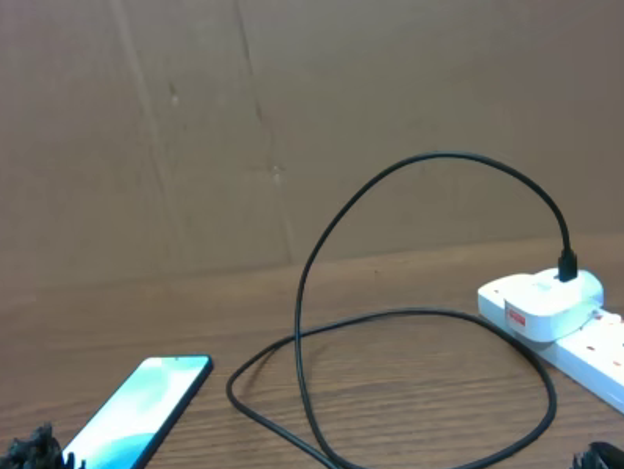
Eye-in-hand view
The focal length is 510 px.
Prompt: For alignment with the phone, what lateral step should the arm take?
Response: 165 mm to the left, roughly.

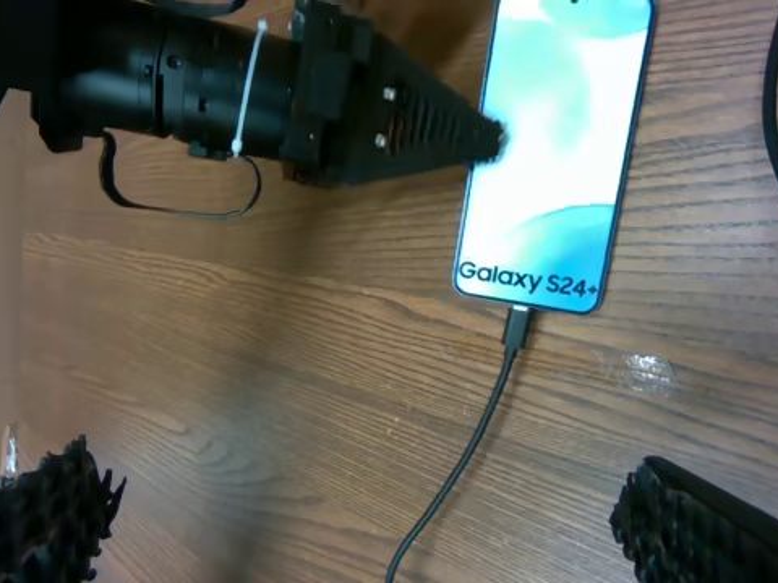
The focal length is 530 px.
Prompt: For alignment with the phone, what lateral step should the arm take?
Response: 98 mm to the right, roughly.

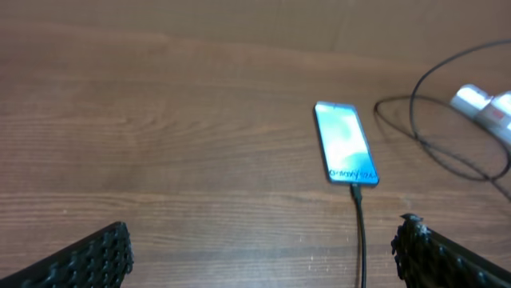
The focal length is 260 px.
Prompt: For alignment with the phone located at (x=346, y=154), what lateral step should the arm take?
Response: 135 mm to the right, roughly.

